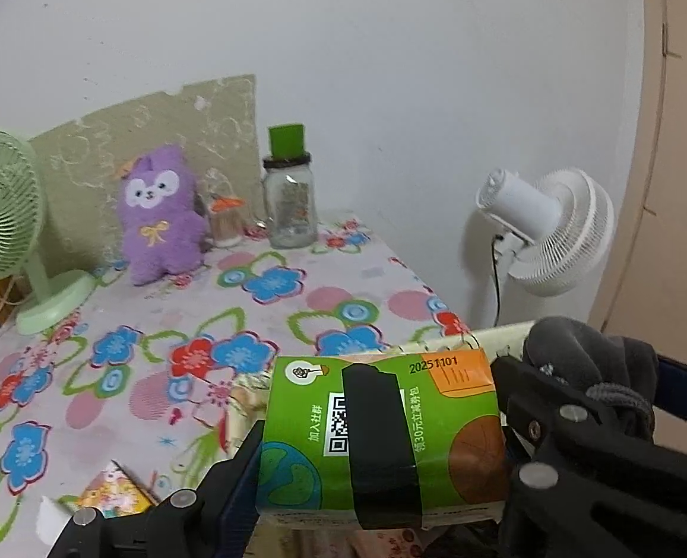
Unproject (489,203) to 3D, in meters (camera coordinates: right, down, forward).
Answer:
(0.265, -0.146, 0.632)

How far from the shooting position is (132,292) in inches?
19.06

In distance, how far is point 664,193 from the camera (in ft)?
2.360

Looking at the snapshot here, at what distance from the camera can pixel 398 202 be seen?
0.734 m

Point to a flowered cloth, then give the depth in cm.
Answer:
(270, 285), 46.3 cm

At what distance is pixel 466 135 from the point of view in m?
0.702

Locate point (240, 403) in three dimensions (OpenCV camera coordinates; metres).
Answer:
(-0.052, 0.059, 0.167)

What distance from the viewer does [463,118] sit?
2.235 ft

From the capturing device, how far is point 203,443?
25.3cm

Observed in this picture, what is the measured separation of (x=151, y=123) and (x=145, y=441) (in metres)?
0.507

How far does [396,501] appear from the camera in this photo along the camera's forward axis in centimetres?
8.0

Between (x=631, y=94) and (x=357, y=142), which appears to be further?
(x=631, y=94)

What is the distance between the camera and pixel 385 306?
1.341 ft

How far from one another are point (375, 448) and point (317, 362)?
1.43 inches

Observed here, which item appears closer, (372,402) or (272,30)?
(372,402)

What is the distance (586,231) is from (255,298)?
0.554 meters

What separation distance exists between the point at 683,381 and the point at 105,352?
493 millimetres

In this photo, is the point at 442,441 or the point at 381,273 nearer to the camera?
the point at 442,441
